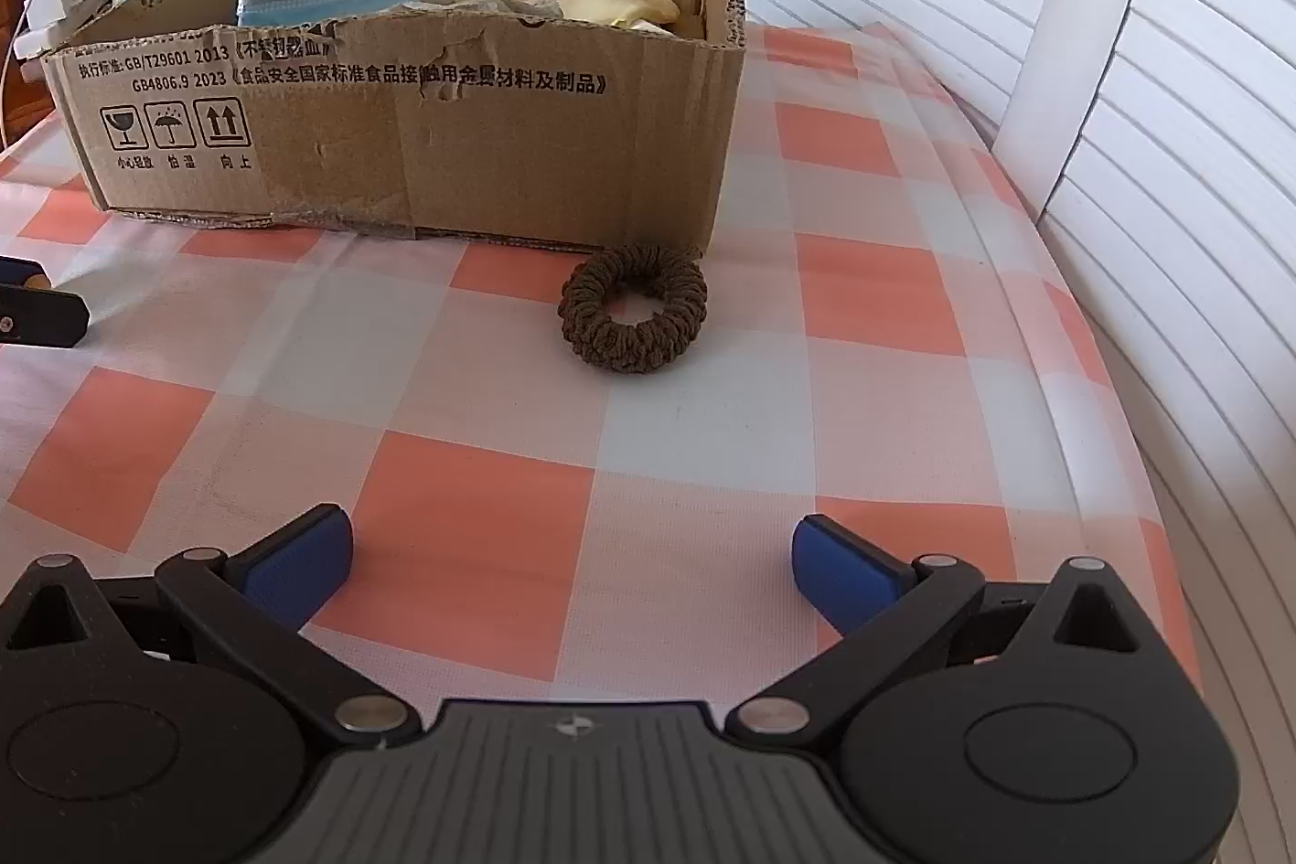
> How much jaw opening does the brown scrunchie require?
4.0 cm
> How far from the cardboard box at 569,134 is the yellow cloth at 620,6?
14.9 cm
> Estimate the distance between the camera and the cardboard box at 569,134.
18.5 cm
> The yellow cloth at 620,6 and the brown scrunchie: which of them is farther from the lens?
The yellow cloth
